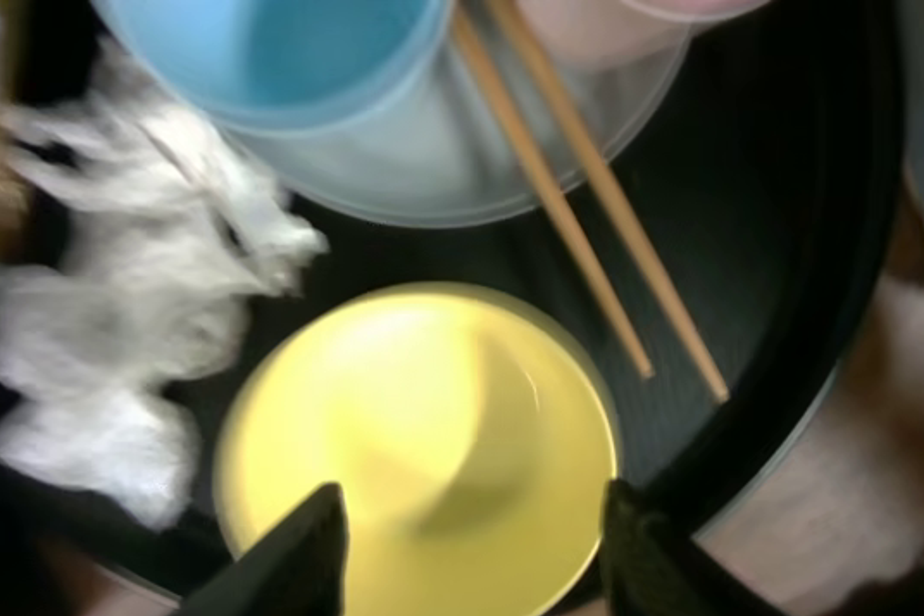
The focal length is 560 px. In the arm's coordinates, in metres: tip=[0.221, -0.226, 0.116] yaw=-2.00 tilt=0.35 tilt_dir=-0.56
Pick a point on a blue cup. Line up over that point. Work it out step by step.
Blue cup: at (288, 66)
Spot straight below the gripper: (460, 366)
Offset right in the image ≈ -0.060 m
Offset up in the image ≈ 0.108 m
Image right, in the arm's axes = (cos(yaw), sin(yaw)) = (cos(-2.00), sin(-2.00)) = (-0.416, -0.909)
Image up, in the arm's axes = (-sin(yaw), cos(yaw)) = (0.909, -0.416)
Move = offset right * image right + offset up * image up = -0.060 * (-0.416, -0.909) + 0.108 * (0.909, -0.416) = (0.123, 0.010) m
Goal = tip + move = (0.221, -0.226) + (0.123, 0.010) = (0.344, -0.216) m
Distance to move = sqrt(0.123^2 + 0.010^2) = 0.123 m
Lined up before moving (within 0.02 m)? 0.123 >= 0.02, so no
